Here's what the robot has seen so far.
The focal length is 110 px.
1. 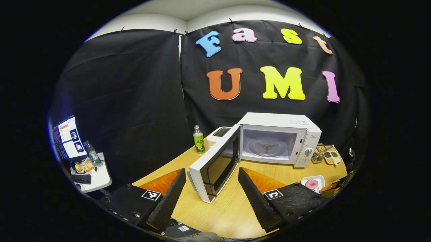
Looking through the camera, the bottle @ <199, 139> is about 63 centimetres away.
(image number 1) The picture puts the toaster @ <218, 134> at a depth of 59 centimetres.
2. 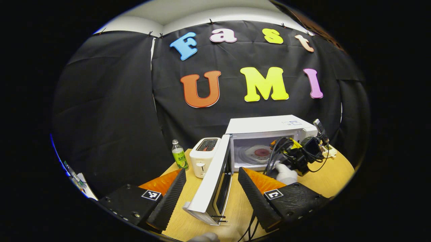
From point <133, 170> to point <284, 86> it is 133 centimetres.
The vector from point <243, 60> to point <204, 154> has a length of 75 centimetres.
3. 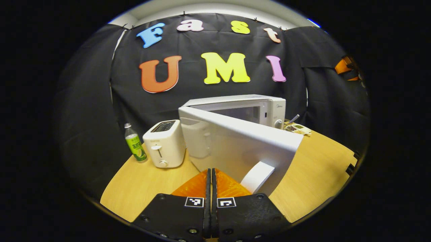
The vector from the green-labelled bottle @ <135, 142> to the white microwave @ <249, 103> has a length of 48 centimetres.
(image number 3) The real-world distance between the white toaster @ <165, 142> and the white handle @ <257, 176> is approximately 31 centimetres.
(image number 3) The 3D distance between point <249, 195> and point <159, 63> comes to 84 centimetres.
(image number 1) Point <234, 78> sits 77 centimetres from the camera.
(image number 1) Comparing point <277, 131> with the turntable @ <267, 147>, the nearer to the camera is point <277, 131>.
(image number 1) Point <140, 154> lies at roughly 71 centimetres from the camera.
